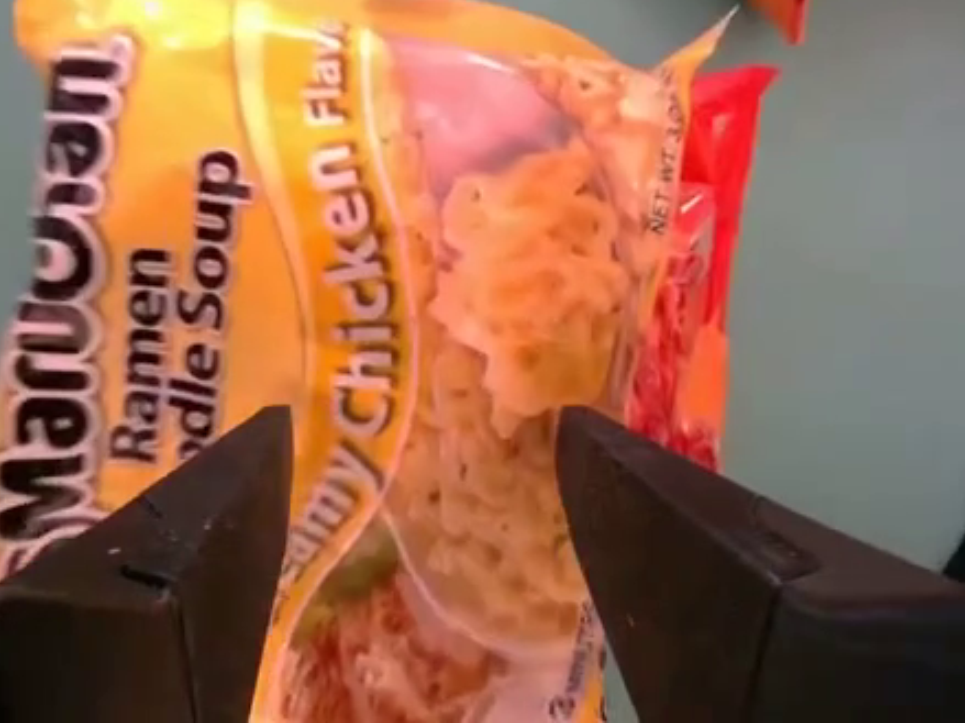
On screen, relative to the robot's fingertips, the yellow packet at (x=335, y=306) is higher.
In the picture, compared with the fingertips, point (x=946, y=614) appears lower.
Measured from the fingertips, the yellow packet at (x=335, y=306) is 1 in away.
